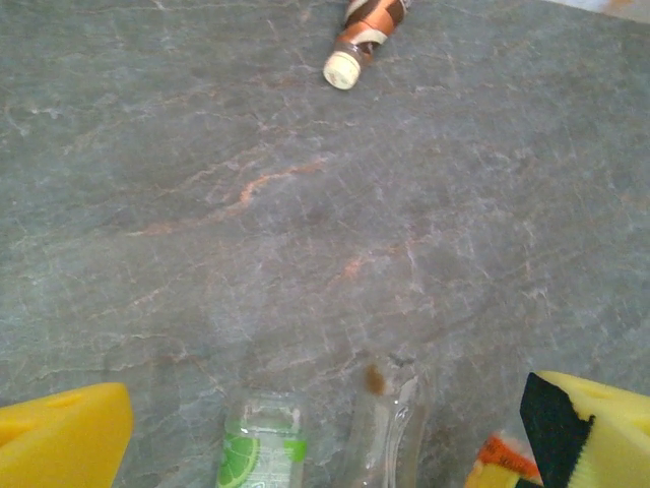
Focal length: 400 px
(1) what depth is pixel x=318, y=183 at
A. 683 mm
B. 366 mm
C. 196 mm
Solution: B. 366 mm
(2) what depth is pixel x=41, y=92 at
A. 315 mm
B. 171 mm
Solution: A. 315 mm
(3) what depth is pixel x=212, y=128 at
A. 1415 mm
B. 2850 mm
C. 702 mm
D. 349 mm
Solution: D. 349 mm
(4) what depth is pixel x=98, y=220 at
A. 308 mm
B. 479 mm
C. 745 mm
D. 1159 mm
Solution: A. 308 mm
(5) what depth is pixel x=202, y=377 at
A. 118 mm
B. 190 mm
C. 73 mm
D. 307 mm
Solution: D. 307 mm
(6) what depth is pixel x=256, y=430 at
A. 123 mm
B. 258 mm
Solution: B. 258 mm
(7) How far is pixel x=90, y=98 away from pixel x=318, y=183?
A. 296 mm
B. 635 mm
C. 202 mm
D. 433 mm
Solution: C. 202 mm
